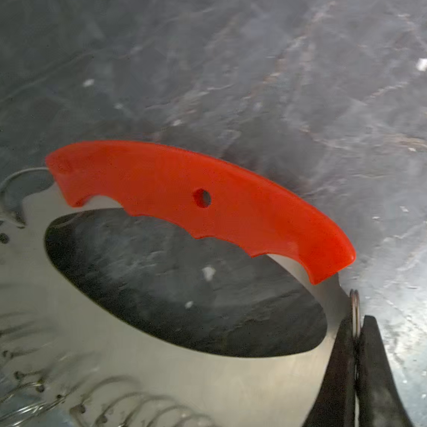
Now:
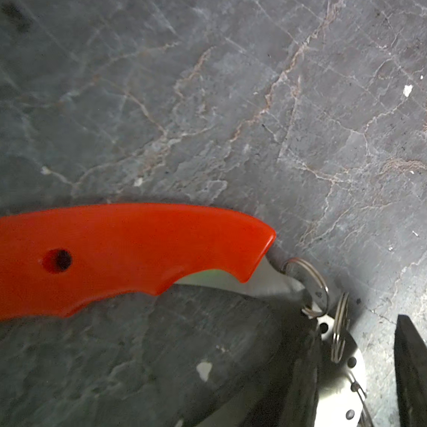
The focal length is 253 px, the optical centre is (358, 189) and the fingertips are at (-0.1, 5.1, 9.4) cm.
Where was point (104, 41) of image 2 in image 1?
[160, 5]
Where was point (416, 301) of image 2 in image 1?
[393, 270]
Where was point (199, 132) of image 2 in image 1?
[222, 87]
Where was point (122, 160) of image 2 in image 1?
[165, 105]
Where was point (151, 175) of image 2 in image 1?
[185, 118]
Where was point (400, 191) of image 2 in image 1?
[395, 165]
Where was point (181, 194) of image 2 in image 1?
[205, 137]
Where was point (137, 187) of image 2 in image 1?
[174, 127]
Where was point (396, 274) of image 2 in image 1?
[377, 241]
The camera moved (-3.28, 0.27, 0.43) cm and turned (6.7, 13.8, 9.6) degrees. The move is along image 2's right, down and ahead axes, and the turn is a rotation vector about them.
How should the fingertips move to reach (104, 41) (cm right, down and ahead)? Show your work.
Match in image 1: (160, 5)
Lens distortion: small
Without the rotation = (160, 5) rotated by (-6.7, -13.8, -9.6) degrees = (25, 51)
Disparity in x = 25 - 104 = -79 px
Pixels from centre = 25 - 358 = -333 px
Depth = (focal length * move right - pixels from centre * move ahead) / disparity = (253 * (-3.28) - (-333) * 0.43) / (-79) = (-829.84 - (-143.19)) / (-79) = -686.65 / (-79) = 8.7 cm
Right of the camera ≈ -8.8 cm
Down from the camera ≈ -4.8 cm
Offset = (right, down, depth) - fingertips = (-8.8, -4.8, 8.7) - (-0.1, 5.1, 9.4) = (-8.7, -9.9, -0.7) cm
Between the fingers? no
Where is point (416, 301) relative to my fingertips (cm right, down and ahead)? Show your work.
Match in image 1: (393, 270)
Lens distortion: small
Without the rotation = (393, 270) rotated by (-6.7, -13.8, -9.6) degrees = (348, 301)
Disparity in x = 348 - 416 = -68 px
Pixels from centre = 348 - 358 = -10 px
Depth = (focal length * move right - pixels from centre * move ahead) / disparity = (253 * (-3.28) - (-10) * 0.43) / (-68) = (-829.84 - (-4.3)) / (-68) = -825.54 / (-68) = 12.1 cm
Right of the camera ≈ 2.8 cm
Down from the camera ≈ 5.0 cm
Offset = (right, down, depth) - fingertips = (2.8, 5.0, 12.1) - (-0.1, 5.1, 9.4) = (2.9, -0.1, 2.7) cm
Between the fingers? no
